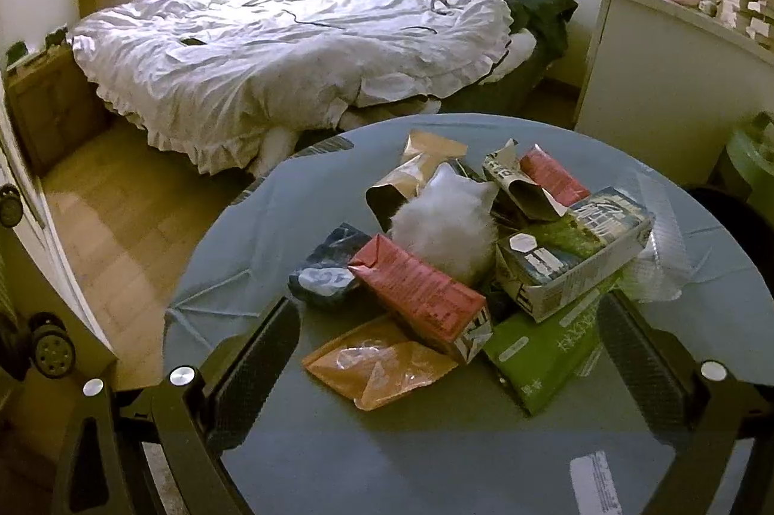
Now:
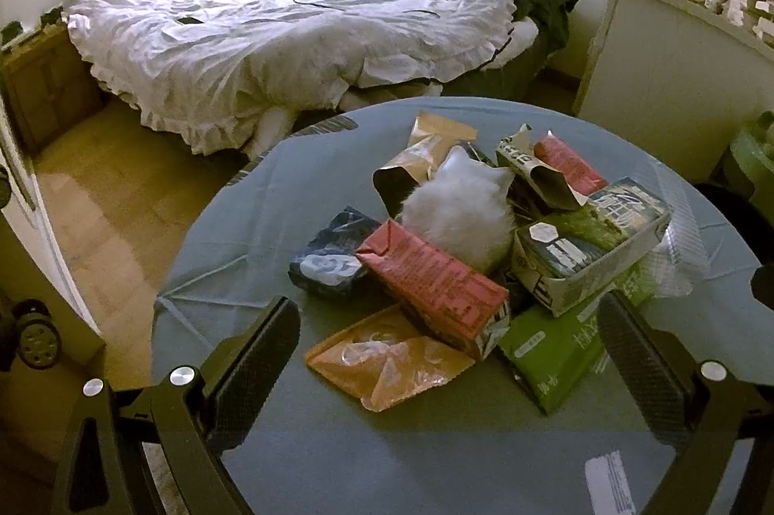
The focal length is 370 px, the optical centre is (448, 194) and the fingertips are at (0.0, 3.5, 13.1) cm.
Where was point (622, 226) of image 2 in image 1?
[600, 235]
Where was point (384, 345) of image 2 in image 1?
[375, 350]
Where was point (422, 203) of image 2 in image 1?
[408, 218]
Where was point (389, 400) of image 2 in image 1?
[376, 400]
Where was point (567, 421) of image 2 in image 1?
[551, 422]
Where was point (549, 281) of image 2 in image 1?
[528, 288]
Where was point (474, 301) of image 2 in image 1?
[452, 308]
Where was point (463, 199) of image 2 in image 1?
[445, 214]
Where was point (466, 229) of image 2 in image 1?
[448, 242]
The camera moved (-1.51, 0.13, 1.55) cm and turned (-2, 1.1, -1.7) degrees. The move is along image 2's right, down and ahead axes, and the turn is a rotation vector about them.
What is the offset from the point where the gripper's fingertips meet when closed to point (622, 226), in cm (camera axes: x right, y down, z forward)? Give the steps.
In image 1: (600, 235)
Lens distortion: too large to triangulate
Estimated depth ≈ 21.5 cm
Right of the camera ≈ 11.0 cm
Down from the camera ≈ 2.0 cm
From the fingertips = (right, down, depth) - fingertips = (11.0, 2.0, 21.5) - (0.0, 3.5, 13.1) = (11.0, -1.5, 8.4) cm
Between the fingers? no
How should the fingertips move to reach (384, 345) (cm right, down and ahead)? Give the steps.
In image 1: (375, 350)
Lens distortion: too large to triangulate
Estimated depth ≈ 18.6 cm
Right of the camera ≈ -3.5 cm
Down from the camera ≈ 8.2 cm
From the fingertips = (right, down, depth) - fingertips = (-3.5, 8.2, 18.6) - (0.0, 3.5, 13.1) = (-3.5, 4.7, 5.5) cm
Between the fingers? no
